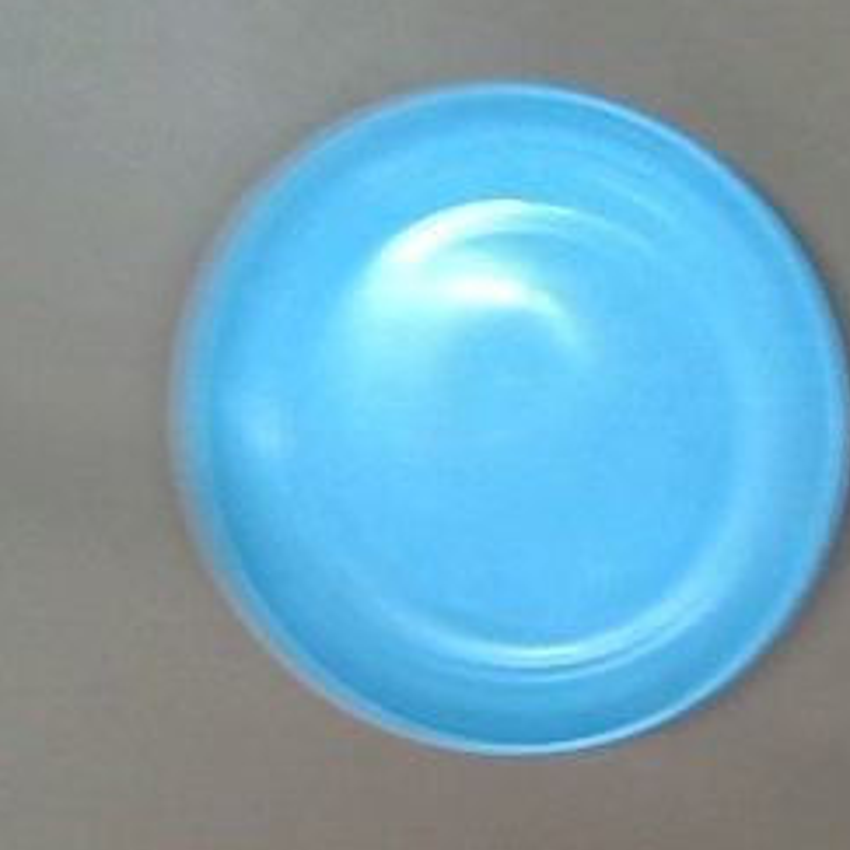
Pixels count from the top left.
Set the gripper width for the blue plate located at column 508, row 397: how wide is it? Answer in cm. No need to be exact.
20

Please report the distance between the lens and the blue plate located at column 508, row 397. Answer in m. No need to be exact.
0.42

